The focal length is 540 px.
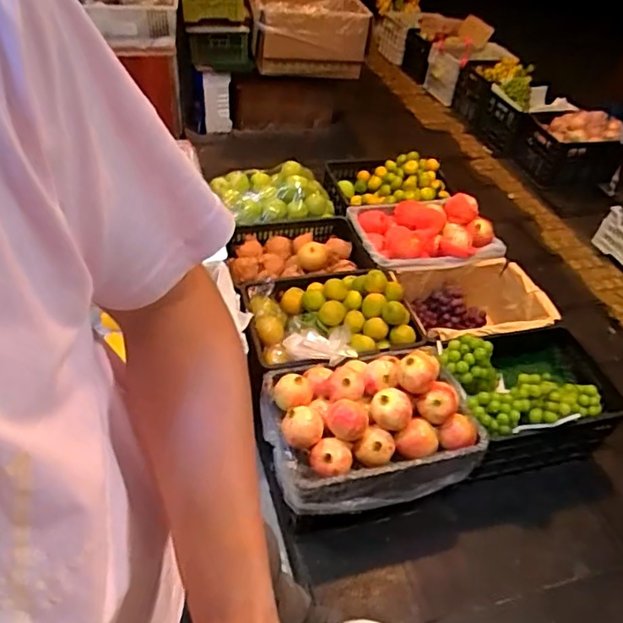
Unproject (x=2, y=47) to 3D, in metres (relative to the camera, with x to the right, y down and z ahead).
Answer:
(-0.120, -0.103, 0.211)

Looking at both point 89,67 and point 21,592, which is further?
point 21,592

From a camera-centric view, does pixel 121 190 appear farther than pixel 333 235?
No

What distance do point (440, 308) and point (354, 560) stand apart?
2.988 feet

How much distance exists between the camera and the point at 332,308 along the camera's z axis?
1645mm

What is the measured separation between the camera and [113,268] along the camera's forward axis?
306 millimetres

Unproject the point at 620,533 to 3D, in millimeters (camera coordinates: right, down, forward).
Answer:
(902, 650, 1586)

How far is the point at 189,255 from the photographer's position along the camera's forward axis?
0.36 m

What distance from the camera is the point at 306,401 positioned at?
4.452ft

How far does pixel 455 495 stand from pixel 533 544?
0.763 ft

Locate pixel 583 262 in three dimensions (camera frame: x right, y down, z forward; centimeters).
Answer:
(129.4, -23.1, 258.0)

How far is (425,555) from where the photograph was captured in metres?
1.43

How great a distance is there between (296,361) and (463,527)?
2.067 feet

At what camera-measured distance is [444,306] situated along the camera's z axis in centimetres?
193.2

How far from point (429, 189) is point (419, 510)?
1326 millimetres

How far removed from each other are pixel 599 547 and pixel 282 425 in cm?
99.8

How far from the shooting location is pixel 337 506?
52.19 inches

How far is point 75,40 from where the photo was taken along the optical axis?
0.25m

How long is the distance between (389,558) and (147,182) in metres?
1.37

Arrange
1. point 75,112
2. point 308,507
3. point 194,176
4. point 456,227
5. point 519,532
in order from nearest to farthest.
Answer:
1. point 75,112
2. point 194,176
3. point 308,507
4. point 519,532
5. point 456,227

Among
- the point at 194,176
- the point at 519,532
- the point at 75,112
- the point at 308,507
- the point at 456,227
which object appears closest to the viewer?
the point at 75,112

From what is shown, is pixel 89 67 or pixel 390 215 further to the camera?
pixel 390 215

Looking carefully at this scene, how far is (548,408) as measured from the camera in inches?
55.62
